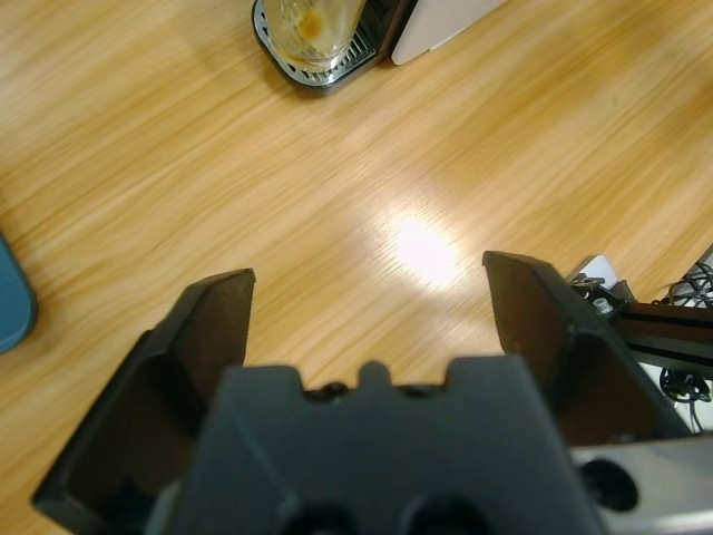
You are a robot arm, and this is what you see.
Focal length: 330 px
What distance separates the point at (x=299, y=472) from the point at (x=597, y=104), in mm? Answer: 463 mm.
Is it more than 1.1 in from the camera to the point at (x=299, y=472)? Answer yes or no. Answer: Yes.
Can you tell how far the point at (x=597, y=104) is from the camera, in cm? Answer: 35.3 cm.
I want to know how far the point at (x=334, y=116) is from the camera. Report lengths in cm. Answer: 28.8 cm.
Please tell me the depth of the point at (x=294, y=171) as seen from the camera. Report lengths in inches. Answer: 11.1 in.
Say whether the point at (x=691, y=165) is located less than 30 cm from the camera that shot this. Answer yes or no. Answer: No.
